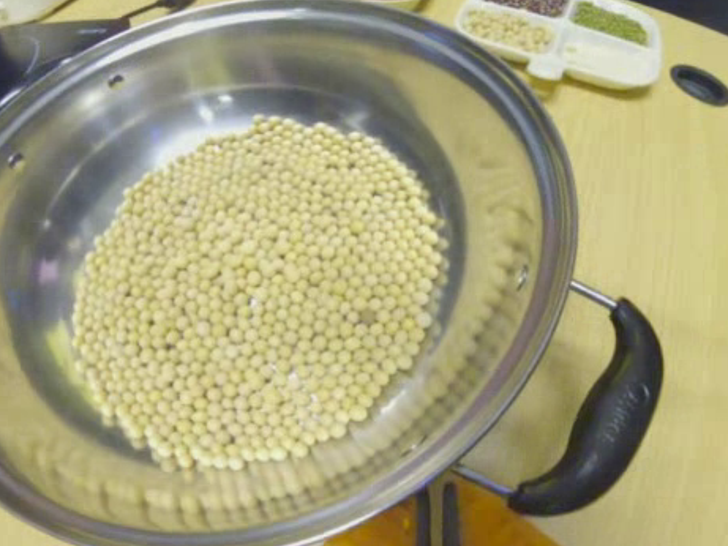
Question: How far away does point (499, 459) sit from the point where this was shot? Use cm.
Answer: about 18.8 cm

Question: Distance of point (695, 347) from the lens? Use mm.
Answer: about 208 mm

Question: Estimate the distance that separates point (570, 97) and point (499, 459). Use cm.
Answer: about 27.5 cm

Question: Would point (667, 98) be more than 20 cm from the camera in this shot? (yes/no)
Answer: yes

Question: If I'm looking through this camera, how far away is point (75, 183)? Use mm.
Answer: about 243 mm

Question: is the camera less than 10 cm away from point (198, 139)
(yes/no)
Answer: no

